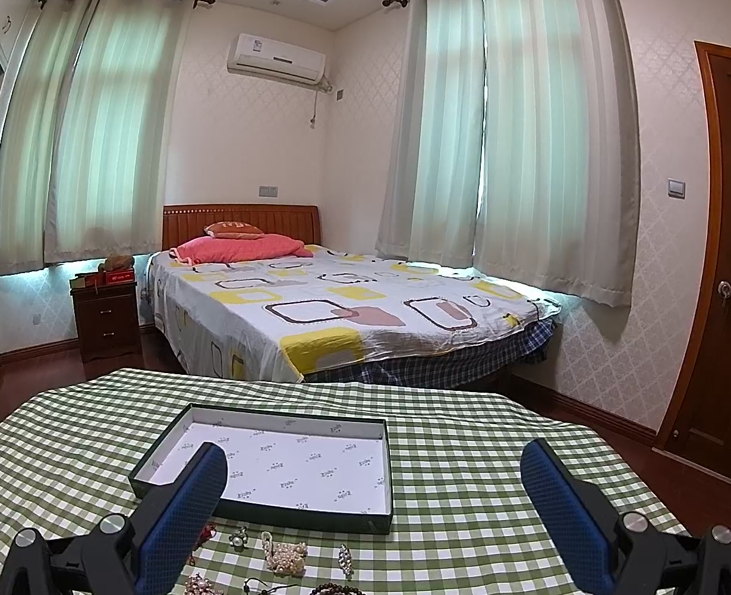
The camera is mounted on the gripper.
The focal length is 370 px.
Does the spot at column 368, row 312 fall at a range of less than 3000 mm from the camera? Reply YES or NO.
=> YES
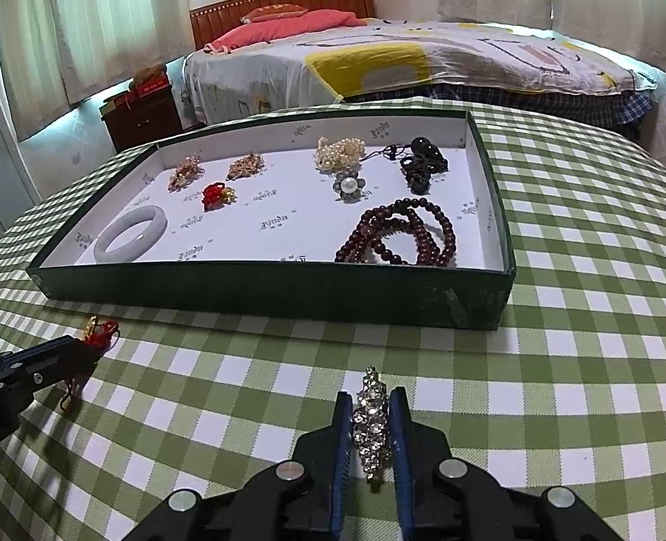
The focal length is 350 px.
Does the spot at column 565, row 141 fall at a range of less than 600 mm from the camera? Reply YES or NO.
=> YES
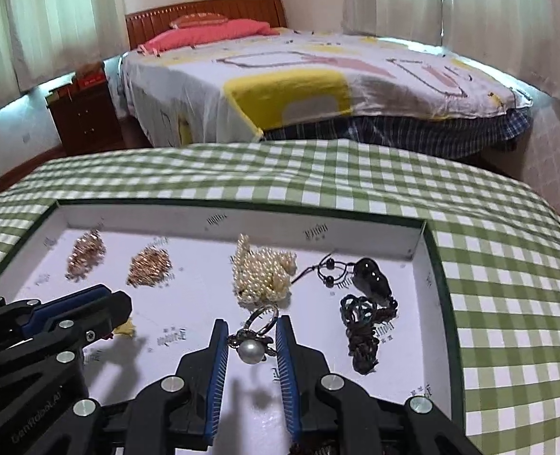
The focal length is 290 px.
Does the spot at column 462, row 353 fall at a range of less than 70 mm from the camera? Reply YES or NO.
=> NO
